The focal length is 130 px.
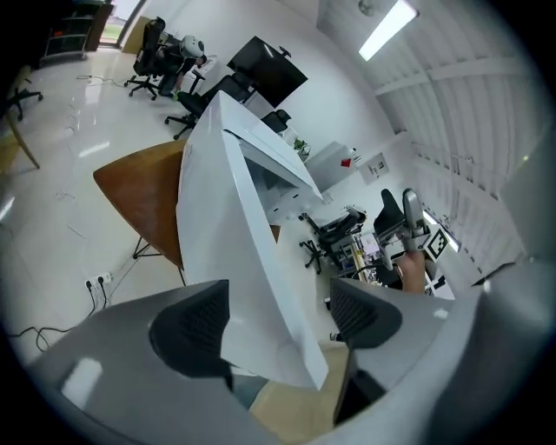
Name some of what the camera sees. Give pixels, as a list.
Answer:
- door (227,217)

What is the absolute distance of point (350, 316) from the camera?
2.25 inches
